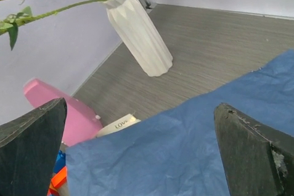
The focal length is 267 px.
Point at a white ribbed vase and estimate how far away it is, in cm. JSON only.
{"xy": [139, 33], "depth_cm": 59.0}
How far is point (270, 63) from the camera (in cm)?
54.7
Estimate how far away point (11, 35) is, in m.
0.376
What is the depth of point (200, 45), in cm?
68.6
